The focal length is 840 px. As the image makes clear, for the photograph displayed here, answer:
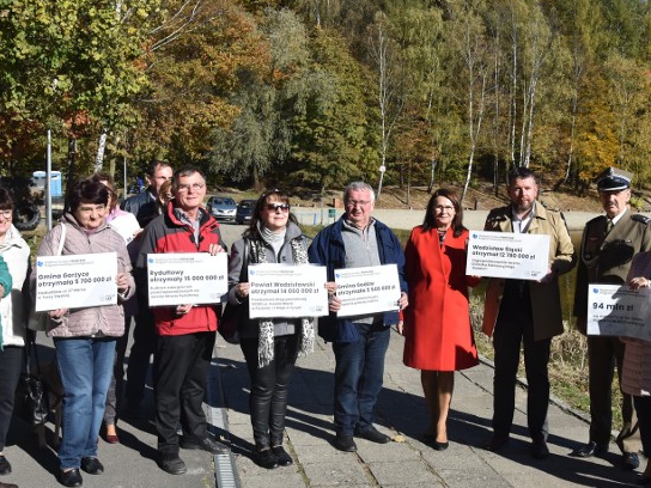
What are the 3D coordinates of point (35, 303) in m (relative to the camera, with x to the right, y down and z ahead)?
(-1.78, 0.36, 5.30)

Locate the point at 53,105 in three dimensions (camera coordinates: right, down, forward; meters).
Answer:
(-5.43, -2.77, 17.20)

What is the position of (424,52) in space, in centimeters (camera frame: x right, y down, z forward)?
(646, -1256, 5454)

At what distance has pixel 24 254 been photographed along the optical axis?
19.2ft

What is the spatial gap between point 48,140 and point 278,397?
57.9ft

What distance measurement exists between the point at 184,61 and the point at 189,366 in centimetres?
2642

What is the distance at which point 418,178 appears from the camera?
58310 mm

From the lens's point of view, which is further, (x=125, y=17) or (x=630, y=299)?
(x=125, y=17)

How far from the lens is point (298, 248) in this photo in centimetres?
589

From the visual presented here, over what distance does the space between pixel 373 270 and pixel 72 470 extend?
2377 millimetres

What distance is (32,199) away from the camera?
2814 centimetres

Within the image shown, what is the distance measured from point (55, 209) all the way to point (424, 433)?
102ft

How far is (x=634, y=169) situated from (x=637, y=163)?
20.6 inches

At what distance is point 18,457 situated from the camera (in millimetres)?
6007

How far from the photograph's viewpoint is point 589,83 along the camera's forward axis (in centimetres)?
5842

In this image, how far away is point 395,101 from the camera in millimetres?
55316

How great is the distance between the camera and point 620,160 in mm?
57076

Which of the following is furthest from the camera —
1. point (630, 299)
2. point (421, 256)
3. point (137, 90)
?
point (137, 90)

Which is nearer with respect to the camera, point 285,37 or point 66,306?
point 66,306

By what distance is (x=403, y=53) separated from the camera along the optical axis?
179 ft

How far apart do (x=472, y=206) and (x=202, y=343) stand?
4988 cm

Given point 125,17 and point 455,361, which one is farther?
point 125,17

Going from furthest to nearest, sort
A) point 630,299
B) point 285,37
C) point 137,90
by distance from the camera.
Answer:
point 285,37
point 137,90
point 630,299
